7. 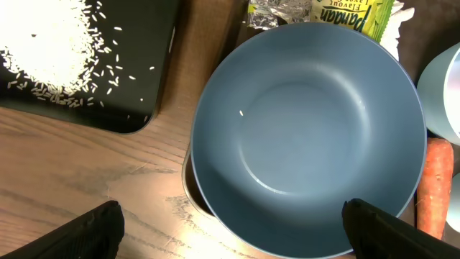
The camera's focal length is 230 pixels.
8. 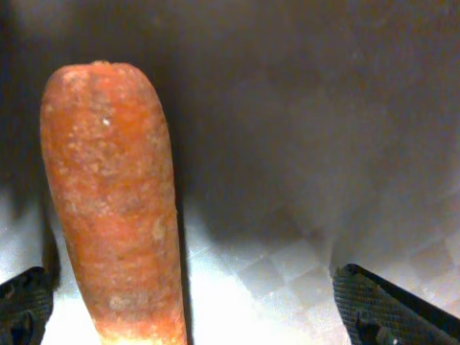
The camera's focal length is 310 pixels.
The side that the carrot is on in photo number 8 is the left.
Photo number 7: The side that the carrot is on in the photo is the right.
